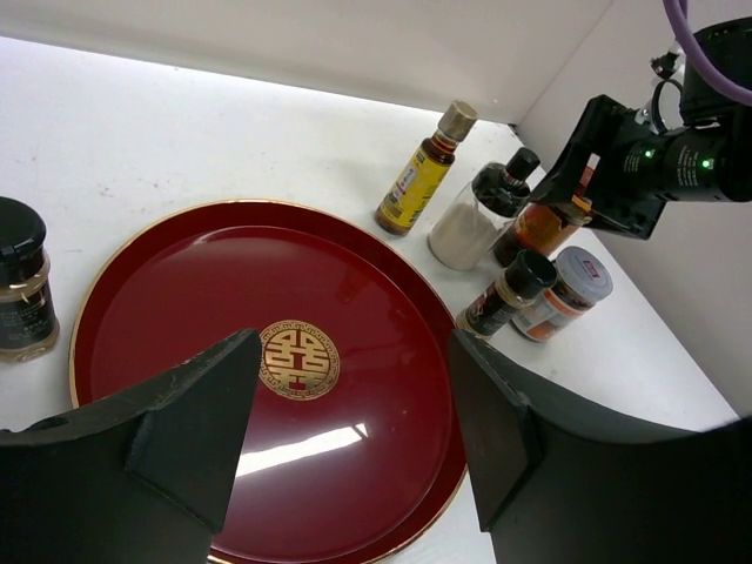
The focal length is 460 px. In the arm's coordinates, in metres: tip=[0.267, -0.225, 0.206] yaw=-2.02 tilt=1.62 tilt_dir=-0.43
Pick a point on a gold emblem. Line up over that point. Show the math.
Gold emblem: at (301, 357)
Going straight down, the gripper lands at: (228, 508)
Offset right in the picture ≈ 0.033 m
Offset up in the picture ≈ 0.117 m
Picture right, in the arm's axes = (cos(yaw), sin(yaw)) = (cos(-2.02), sin(-2.02)) = (-0.434, -0.901)
Picture up, in the arm's axes = (-sin(yaw), cos(yaw)) = (0.901, -0.434)
Move = offset right × picture right + offset up × picture up = 0.033 × (-0.434, -0.901) + 0.117 × (0.901, -0.434) = (0.091, -0.081) m
Target = tip + move = (0.267, -0.225) + (0.091, -0.081) = (0.358, -0.306) m
Distance to move = √(0.091² + (-0.081)²) = 0.122 m
Lined up before moving (within 0.02 m)? 0.122 ≥ 0.02, so no
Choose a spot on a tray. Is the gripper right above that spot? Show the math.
Tray: at (350, 464)
Going straight down, the gripper lands at: (228, 508)
Offset right in the picture ≈ 0.080 m
Offset up in the picture ≈ 0.040 m
Picture right, in the arm's axes = (cos(yaw), sin(yaw)) = (cos(-2.02), sin(-2.02)) = (-0.434, -0.901)
Picture up, in the arm's axes = (-sin(yaw), cos(yaw)) = (0.901, -0.434)
Move = offset right × picture right + offset up × picture up = 0.080 × (-0.434, -0.901) + 0.040 × (0.901, -0.434) = (0.001, -0.089) m
Target = tip + move = (0.267, -0.225) + (0.001, -0.089) = (0.268, -0.314) m
Distance to move = √(0.001² + (-0.089)²) = 0.089 m
Lined up (within 0.02 m)? 0.089 ≥ 0.02, so no
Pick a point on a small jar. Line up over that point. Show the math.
Small jar: at (29, 328)
Going straight down, the gripper lands at: (228, 508)
Offset right in the picture ≈ -0.137 m
Offset up in the picture ≈ 0.073 m
Picture right, in the arm's axes = (cos(yaw), sin(yaw)) = (cos(-2.02), sin(-2.02)) = (-0.434, -0.901)
Picture up, in the arm's axes = (-sin(yaw), cos(yaw)) = (0.901, -0.434)
Move = offset right × picture right + offset up × picture up = -0.137 × (-0.434, -0.901) + 0.073 × (0.901, -0.434) = (0.125, 0.092) m
Target = tip + move = (0.267, -0.225) + (0.125, 0.092) = (0.392, -0.133) m
Distance to move = √(0.125² + 0.092²) = 0.155 m
Lined up before moving (within 0.02 m)? 0.155 ≥ 0.02, so no
